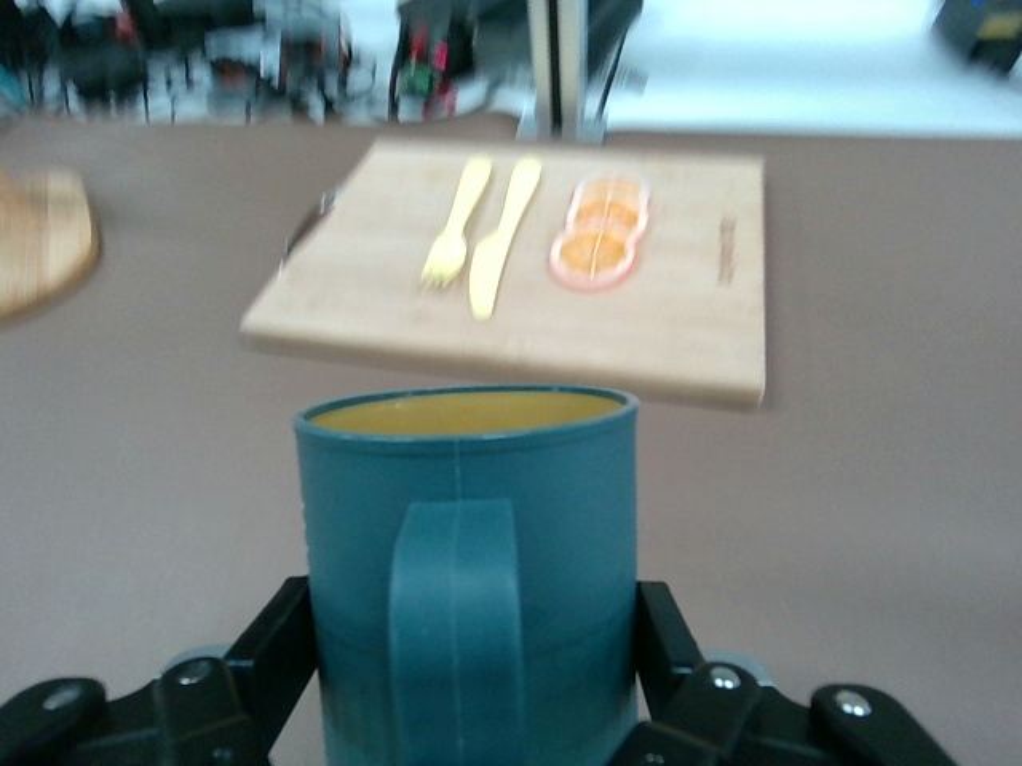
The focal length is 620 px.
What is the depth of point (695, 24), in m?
0.72
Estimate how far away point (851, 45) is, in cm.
64.9
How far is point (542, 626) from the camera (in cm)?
11.3
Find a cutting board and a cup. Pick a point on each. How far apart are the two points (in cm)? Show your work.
Cutting board: at (676, 334), depth ≈ 36.4 cm
Cup: at (470, 511), depth ≈ 10.4 cm
Difference across the image ≈ 11.5 cm
Depth difference = 36.4 - 10.4 = 26.0 cm
Straight-line distance = √(difference across the image² + depth difference²) = √(11.5² + 26.0²) = 28.4 cm
